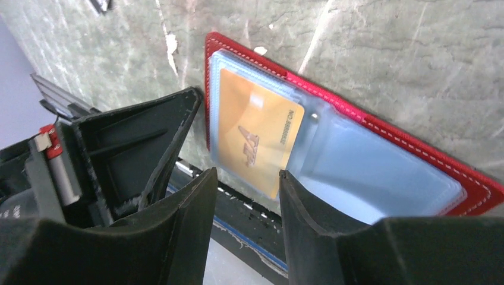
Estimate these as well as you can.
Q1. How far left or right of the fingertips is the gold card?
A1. 0.8 centimeters to the right.

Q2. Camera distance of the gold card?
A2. Approx. 15.3 centimeters.

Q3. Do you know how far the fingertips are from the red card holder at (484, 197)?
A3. Approx. 10.8 centimeters.

